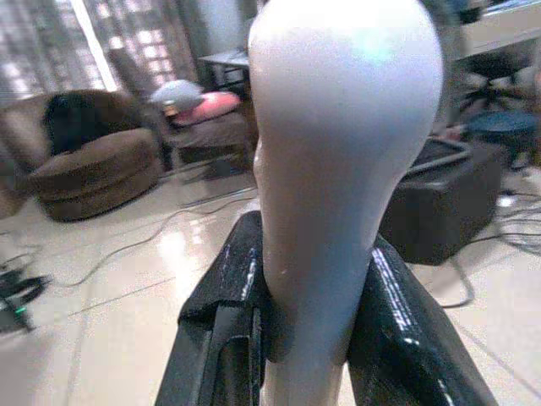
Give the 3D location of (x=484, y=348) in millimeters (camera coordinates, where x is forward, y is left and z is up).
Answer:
(860, -527, -363)

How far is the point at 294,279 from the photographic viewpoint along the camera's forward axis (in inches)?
2.42

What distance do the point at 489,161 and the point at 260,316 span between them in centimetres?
121.0

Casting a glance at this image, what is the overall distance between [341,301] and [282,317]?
0.49 inches

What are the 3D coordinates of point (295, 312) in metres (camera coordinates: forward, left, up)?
(0.066, -0.004, -0.021)

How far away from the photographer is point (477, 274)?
1.033 metres

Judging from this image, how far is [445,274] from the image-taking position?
1.054 meters

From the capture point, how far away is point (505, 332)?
2.893 ft

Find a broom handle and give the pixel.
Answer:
(339,170)

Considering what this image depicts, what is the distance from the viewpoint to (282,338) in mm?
71

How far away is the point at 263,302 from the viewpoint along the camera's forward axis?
0.211ft

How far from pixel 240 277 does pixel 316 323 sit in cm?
1.7

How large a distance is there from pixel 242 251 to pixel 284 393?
1.60 inches

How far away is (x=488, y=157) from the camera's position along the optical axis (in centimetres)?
105.8

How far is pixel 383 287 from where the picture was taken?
64mm

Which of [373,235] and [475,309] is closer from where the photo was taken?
[373,235]

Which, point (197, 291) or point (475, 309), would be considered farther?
point (475, 309)

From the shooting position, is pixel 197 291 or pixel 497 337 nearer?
pixel 197 291
